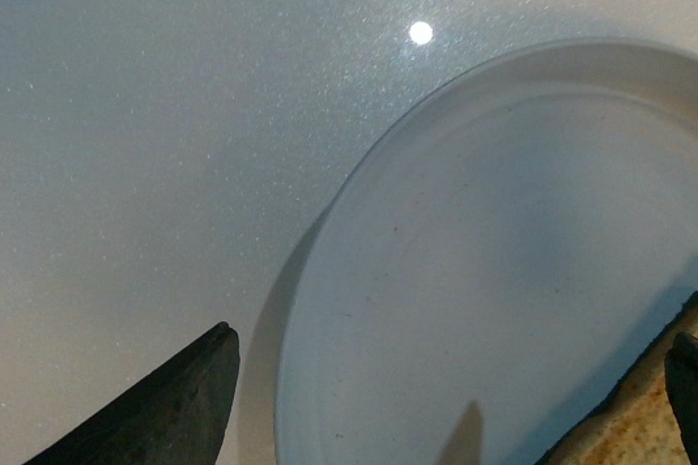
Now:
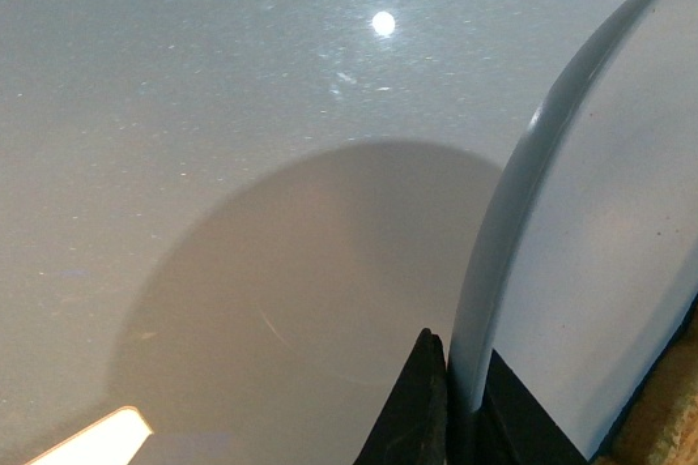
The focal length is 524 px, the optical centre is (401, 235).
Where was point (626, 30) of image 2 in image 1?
moved
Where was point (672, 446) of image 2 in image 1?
moved
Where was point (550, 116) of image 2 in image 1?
moved
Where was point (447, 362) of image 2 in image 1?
on the gripper
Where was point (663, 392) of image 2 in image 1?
moved
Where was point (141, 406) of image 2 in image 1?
out of view
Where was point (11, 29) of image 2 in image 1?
out of view
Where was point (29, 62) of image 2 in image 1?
out of view
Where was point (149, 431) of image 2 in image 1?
out of view
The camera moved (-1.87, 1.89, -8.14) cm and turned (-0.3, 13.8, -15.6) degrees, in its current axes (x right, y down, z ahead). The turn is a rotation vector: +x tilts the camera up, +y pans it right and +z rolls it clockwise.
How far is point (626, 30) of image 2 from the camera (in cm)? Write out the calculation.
Match in image 1: it moved, so can't triangulate
Estimated depth: about 8.6 cm
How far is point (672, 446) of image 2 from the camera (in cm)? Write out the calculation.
Match in image 1: it moved, so can't triangulate
Estimated depth: about 12.2 cm
